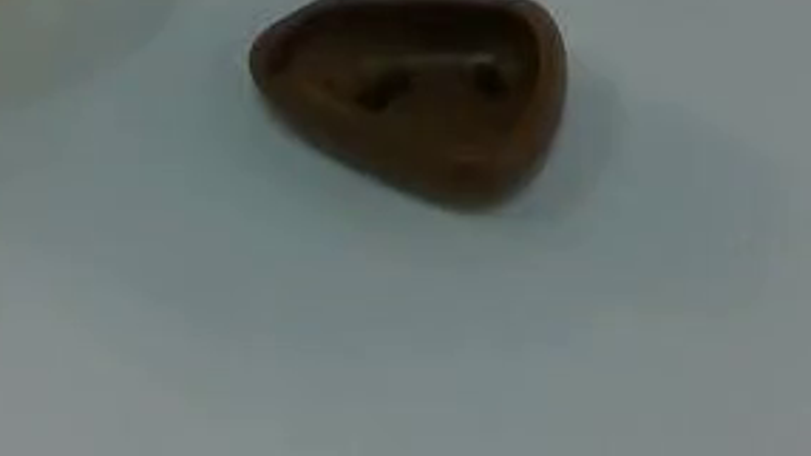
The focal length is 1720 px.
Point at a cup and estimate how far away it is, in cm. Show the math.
Pixel: (415, 89)
Edges: (262, 99), (565, 99)
Span in pixels = 565 − 262 = 303 px
True span ≈ 9.0 cm
Depth = focal length × true span / span in pixels = 1720 × 9.0 / 303 = 51.1 cm
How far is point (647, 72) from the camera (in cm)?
54.2
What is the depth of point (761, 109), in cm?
53.0
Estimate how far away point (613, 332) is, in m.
0.475
